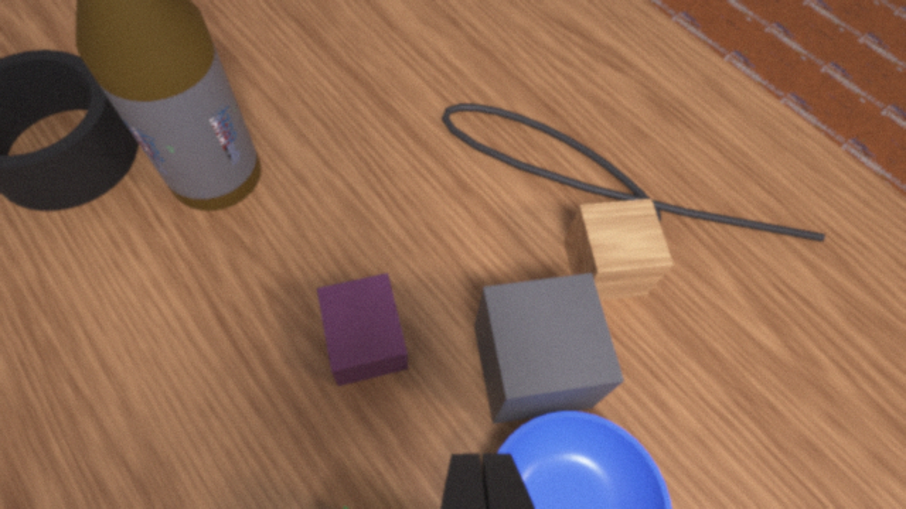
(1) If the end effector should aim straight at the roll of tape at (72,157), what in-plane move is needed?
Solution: 23.3 cm to the left, 7.9 cm up
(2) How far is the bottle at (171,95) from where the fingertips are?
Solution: 25.2 cm
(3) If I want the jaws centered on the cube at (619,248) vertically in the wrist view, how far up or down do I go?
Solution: 2.7 cm up
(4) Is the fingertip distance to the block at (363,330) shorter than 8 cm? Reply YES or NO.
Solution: NO
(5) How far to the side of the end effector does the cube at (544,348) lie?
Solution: 4.0 cm to the right
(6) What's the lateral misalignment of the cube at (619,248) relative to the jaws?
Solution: 9.1 cm to the right
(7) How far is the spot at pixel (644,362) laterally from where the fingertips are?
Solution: 11.1 cm to the right
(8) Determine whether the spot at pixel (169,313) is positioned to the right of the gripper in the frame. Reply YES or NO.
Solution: NO
